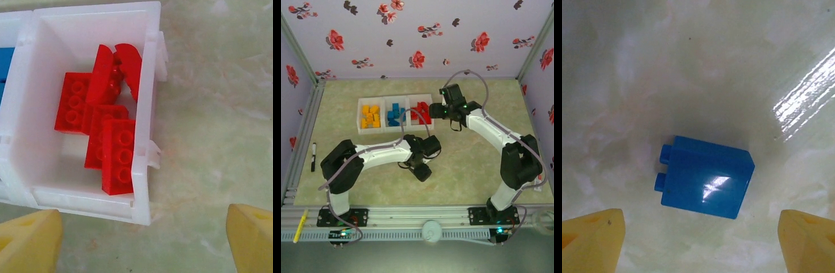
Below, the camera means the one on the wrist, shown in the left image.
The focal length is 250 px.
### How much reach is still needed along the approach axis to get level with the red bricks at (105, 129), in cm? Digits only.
12.5

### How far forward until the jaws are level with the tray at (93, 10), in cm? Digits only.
16.3

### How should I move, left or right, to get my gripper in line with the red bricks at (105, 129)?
left

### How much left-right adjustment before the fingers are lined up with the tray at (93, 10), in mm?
41 left

